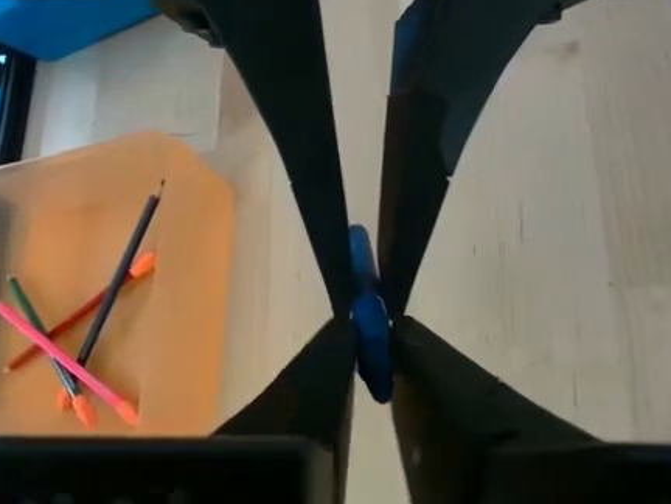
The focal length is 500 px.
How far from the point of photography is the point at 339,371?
0.253 ft

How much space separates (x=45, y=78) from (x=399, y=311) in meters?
0.508

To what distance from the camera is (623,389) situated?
21.9 cm

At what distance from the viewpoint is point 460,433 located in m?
0.062

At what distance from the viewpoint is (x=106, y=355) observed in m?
0.365

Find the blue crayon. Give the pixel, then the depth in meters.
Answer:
(365,301), 0.113 meters

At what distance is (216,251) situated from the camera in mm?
332

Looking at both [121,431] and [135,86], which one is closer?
[121,431]

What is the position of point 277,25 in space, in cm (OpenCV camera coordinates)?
(-1.0, -4.0, 8.9)

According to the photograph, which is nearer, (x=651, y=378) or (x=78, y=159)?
(x=651, y=378)

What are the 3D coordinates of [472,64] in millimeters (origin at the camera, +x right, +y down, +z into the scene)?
(26, -35, 94)

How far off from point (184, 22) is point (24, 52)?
1.559 feet

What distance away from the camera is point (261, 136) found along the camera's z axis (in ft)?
1.131

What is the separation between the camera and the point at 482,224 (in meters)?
0.263

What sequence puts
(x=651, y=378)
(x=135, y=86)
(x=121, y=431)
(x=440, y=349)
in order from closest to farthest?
(x=440, y=349)
(x=651, y=378)
(x=121, y=431)
(x=135, y=86)

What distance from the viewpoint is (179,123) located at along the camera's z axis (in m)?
0.385

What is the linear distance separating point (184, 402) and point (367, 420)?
10.9 centimetres

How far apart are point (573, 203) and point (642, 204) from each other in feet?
0.094
